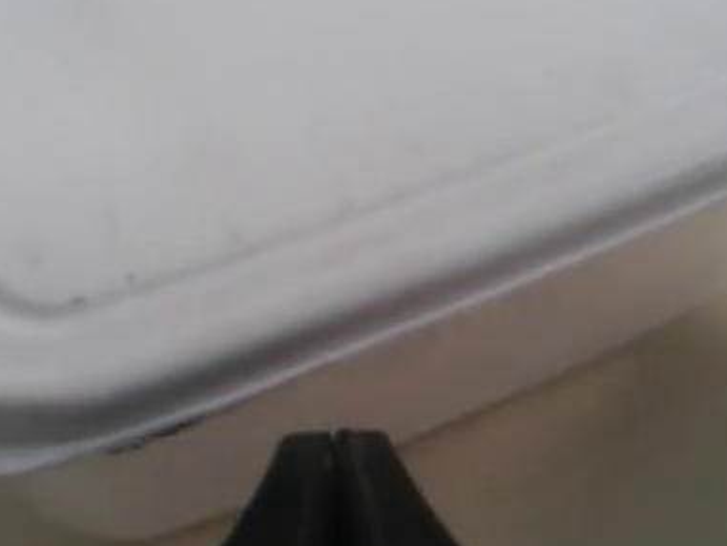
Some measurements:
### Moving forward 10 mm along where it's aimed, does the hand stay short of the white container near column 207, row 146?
Yes.

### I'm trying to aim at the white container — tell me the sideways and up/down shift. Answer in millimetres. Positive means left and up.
(18, 40)

